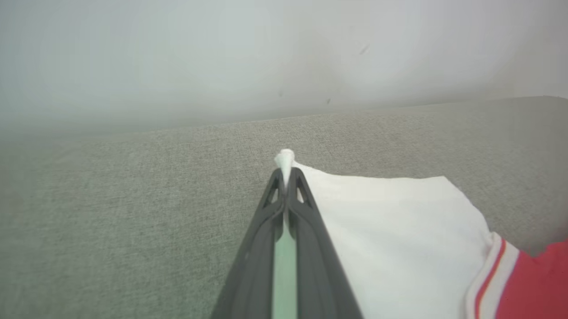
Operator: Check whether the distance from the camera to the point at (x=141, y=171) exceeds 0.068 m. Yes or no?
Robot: yes
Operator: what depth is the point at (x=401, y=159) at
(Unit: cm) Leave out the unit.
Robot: 20.4
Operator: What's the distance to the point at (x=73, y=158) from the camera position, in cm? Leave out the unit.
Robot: 15.5
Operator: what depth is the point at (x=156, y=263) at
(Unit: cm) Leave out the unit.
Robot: 11.1
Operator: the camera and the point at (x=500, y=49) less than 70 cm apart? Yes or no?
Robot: yes
